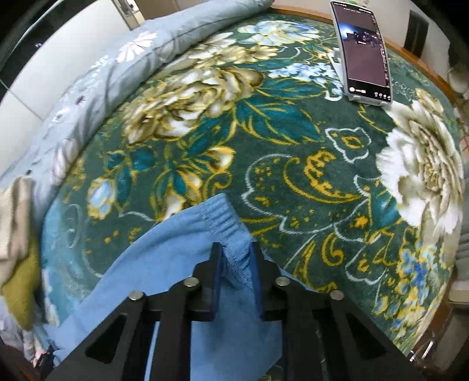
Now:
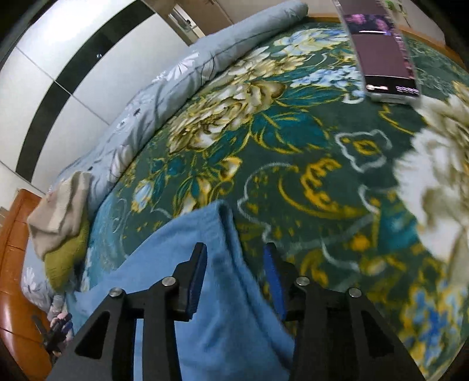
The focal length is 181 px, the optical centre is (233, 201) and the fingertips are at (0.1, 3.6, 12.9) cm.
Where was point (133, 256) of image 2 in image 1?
[115, 269]
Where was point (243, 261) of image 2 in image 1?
[267, 255]
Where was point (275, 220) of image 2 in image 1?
[289, 210]
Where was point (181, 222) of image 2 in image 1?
[179, 222]
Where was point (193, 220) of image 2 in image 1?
[195, 218]
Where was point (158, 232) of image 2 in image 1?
[145, 237]
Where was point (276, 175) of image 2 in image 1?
[278, 166]
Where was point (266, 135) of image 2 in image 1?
[255, 124]
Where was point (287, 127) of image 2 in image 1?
[277, 118]
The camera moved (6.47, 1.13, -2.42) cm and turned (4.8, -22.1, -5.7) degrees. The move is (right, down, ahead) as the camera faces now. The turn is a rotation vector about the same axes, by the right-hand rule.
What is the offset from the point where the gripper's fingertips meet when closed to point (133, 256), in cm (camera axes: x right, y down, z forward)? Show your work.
Same point in image 1: (115, 269)
Lens distortion: too large to triangulate
Depth by eye ≈ 22.1 cm
Right of the camera ≈ -14.3 cm
Down from the camera ≈ 7.7 cm
From the fingertips = (right, down, depth) − fingertips = (-14.3, 7.7, 22.1) − (0.1, 3.6, 12.9) = (-14.4, 4.1, 9.2) cm
Is that point where the fingertips would close? no
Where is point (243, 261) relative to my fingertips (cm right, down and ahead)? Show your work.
Same point in image 1: (267, 255)
Lens distortion: small
Corrected for the turn = (267, 255) rotated by (-4.8, 22.1, 5.7) degrees = (344, 290)
Parallax in x = 344 − 243 = 101 px
Pixels from centre = 344 − 233 = 111 px
Depth = (focal length × move right − pixels from centre × move ahead) ÷ parallax = (181 × 6.47 − 111 × (-2.42)) ÷ 101 = (1171.07 − (-268.62)) ÷ 101 = 1439.69 ÷ 101 = 14.3 cm
Right of the camera ≈ 0.8 cm
Down from the camera ≈ 4.9 cm
From the fingertips = (right, down, depth) − fingertips = (0.8, 4.9, 14.3) − (0.1, 3.6, 12.9) = (0.7, 1.3, 1.4) cm
Is that point where the fingertips would close? maybe
